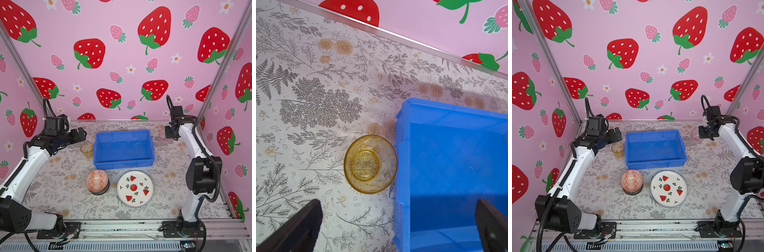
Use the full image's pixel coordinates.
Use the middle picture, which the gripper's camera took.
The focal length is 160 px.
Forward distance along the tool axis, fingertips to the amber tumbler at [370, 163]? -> Along the tool axis, the amber tumbler at [370, 163] sits beyond the tool tip by 7.7 inches.
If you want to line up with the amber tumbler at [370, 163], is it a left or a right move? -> To grasp the amber tumbler at [370, 163], the jaws have to slide left.
